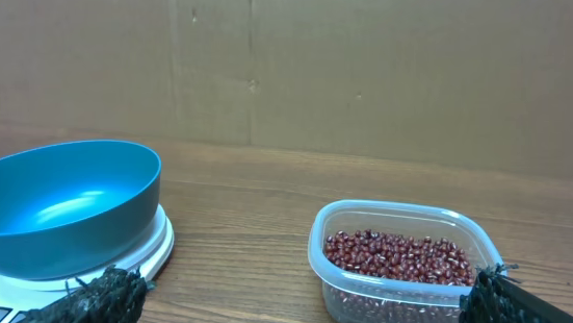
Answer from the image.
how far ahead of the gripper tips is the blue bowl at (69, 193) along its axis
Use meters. That'd be 0.250 m.
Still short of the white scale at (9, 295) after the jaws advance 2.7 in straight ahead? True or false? true
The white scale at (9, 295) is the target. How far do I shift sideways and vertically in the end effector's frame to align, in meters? It's 0.251 m left and 0.145 m down in the gripper's frame.
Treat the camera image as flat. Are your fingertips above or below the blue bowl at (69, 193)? The fingertips appear below the blue bowl at (69, 193) in the camera image.
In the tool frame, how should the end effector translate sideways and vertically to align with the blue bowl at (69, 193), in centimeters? The in-plane displacement from the gripper axis to the blue bowl at (69, 193) amounts to 26.6 cm left and 11.2 cm down.
